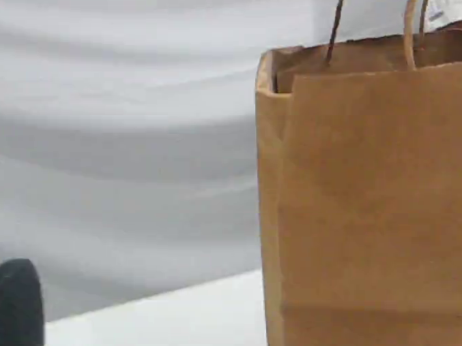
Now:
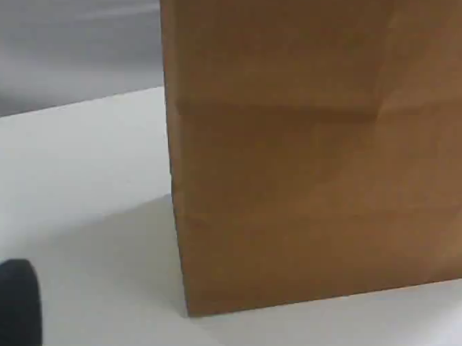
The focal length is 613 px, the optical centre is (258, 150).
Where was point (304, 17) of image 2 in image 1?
[398, 229]
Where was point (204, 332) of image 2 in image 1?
out of view
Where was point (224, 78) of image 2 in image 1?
[327, 286]
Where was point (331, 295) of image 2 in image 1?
out of view
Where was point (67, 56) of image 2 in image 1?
[159, 230]
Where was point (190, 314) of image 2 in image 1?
out of view
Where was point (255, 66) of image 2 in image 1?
[355, 274]
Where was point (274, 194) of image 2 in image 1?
out of view
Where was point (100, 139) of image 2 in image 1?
[198, 326]
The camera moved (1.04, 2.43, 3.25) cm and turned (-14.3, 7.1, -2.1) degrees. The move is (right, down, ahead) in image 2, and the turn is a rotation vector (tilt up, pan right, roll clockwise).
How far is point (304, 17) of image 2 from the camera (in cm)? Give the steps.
Match in image 1: (398, 229)
Lens distortion: small
With the camera's turn undone = (398, 229) rotated by (14.3, -7.1, 2.1) degrees = (319, 79)
Parallax in y = 79 − 17 = 62 px
Pixels from centre = 79 − 150 = -71 px
Depth = (focal length × move down − pixels from centre × move ahead) / parallax = (613 × 2.43 − (-71) × 3.25) / 62 = (1489.59 − (-230.75)) / 62 = 1720.34 / 62 = 27.7 cm
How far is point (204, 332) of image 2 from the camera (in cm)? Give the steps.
Match in image 1: out of view, so can't triangulate
Depth by eye ≈ 35.1 cm
